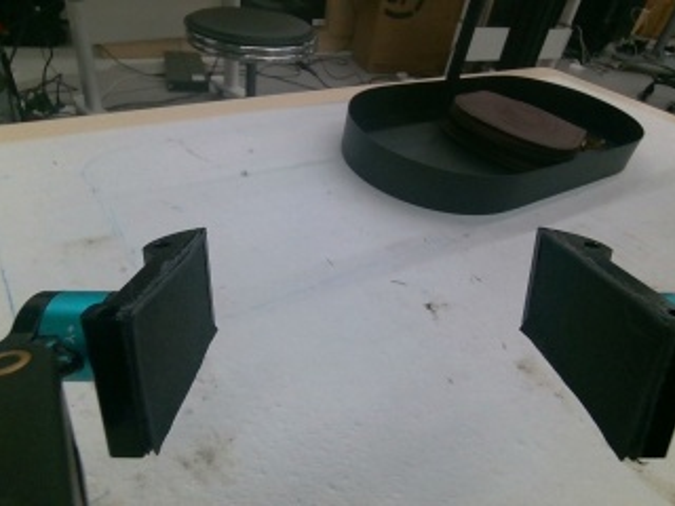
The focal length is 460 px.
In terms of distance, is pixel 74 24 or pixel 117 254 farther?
pixel 74 24

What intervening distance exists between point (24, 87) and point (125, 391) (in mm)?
2114

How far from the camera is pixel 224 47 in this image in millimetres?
995

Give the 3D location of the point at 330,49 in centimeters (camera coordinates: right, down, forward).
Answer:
(-4.5, -122.1, 273.9)

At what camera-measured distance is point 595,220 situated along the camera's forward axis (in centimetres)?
32.6

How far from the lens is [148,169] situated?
295 millimetres

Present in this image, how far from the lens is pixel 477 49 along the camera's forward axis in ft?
7.094

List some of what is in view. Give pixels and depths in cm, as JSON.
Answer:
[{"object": "tray", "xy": [431, 173], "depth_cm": 29.0}]

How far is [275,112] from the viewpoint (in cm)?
39.5

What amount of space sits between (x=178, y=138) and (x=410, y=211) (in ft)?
0.585

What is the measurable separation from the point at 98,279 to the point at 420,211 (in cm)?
19.3

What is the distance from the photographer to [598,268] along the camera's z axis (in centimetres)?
8.4

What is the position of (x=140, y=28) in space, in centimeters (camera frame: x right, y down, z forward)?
(-67.7, -77.1, 154.9)

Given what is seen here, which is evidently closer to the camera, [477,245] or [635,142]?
[477,245]

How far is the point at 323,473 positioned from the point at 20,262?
0.568ft

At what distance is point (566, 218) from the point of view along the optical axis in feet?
1.063

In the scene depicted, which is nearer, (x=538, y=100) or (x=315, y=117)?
(x=315, y=117)

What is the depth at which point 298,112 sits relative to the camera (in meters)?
0.402
